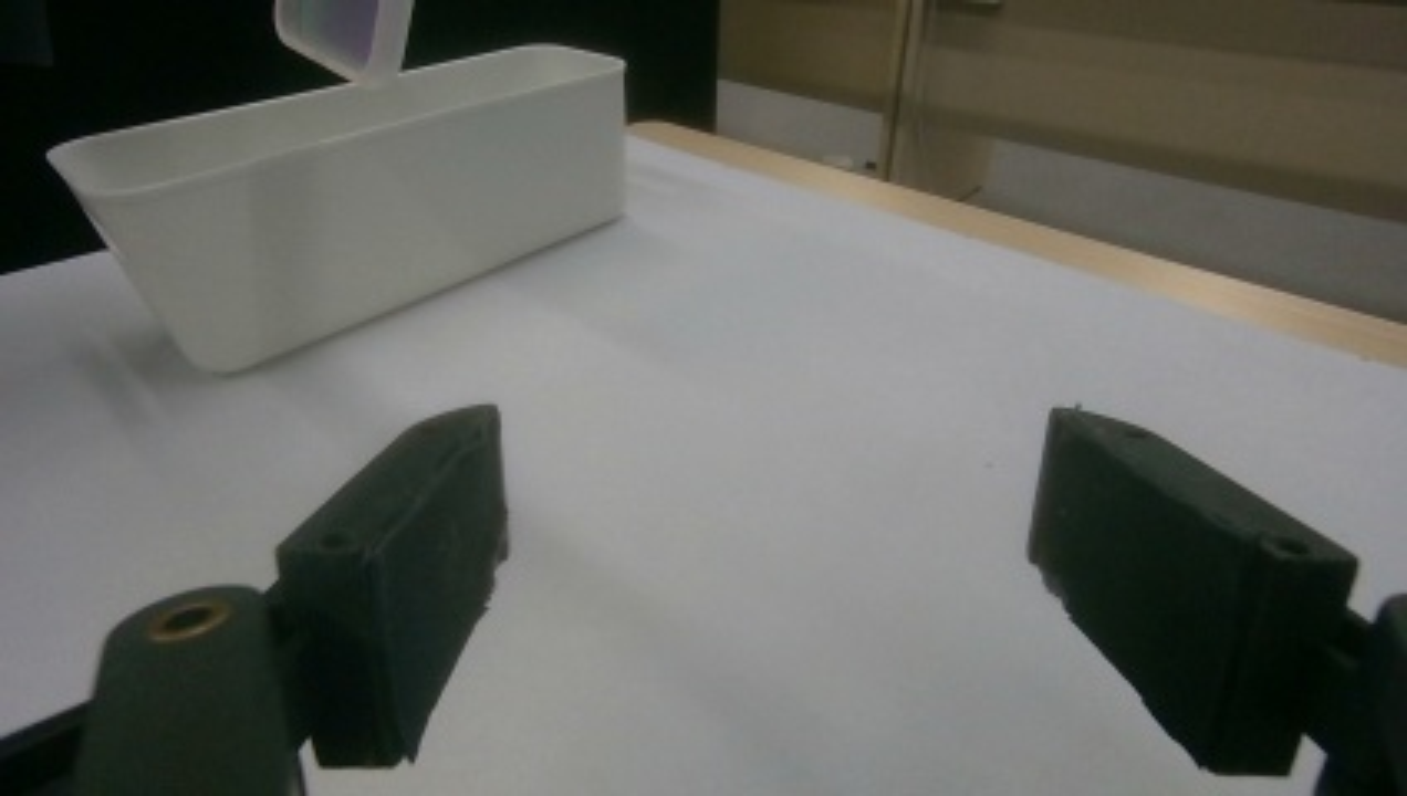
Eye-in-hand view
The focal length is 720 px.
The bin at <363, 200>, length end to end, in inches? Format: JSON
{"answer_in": 10.1}

